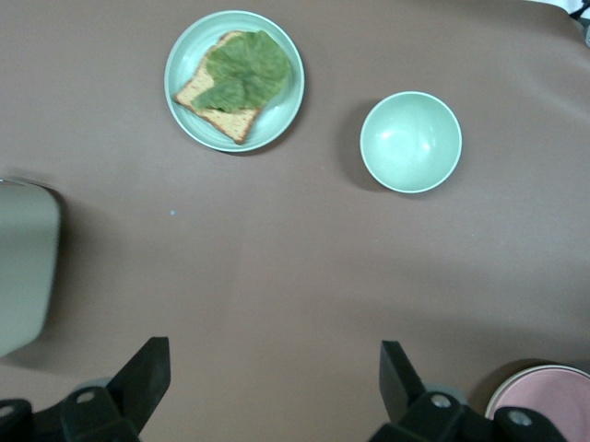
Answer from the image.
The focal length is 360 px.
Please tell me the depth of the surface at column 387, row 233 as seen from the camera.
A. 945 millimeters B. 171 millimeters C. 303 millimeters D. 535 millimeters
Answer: D
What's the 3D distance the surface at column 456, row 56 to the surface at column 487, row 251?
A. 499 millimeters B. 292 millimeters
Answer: B
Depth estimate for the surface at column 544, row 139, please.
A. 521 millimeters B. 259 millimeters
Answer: A
